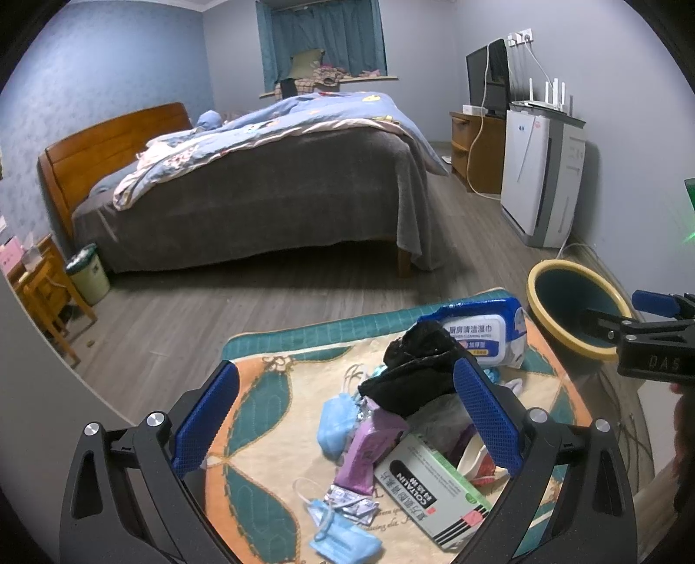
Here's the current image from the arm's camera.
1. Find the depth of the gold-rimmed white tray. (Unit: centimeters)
no gold-rimmed white tray in this image
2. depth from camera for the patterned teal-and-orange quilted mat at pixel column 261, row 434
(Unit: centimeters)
29.3
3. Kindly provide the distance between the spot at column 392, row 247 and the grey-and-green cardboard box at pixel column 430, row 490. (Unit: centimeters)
91.4
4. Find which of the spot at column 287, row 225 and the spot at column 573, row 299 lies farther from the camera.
spot at column 287, row 225
